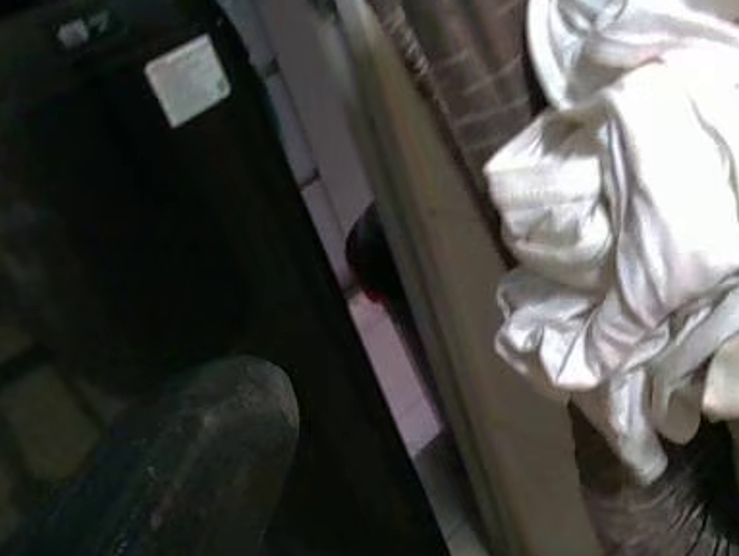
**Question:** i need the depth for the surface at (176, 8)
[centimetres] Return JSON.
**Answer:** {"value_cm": 56.1}

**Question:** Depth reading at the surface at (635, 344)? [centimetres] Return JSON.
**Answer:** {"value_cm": 34.2}

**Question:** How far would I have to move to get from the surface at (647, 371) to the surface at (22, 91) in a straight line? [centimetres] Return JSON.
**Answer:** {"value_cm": 38.6}

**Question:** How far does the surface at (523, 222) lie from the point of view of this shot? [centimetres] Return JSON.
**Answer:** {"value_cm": 37.2}

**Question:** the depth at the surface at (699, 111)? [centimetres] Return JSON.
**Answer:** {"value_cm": 30.7}

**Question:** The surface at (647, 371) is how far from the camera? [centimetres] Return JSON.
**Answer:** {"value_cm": 35.4}

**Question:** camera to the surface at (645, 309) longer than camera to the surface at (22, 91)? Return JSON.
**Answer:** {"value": false}

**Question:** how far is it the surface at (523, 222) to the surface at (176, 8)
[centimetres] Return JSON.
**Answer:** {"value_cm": 31.8}

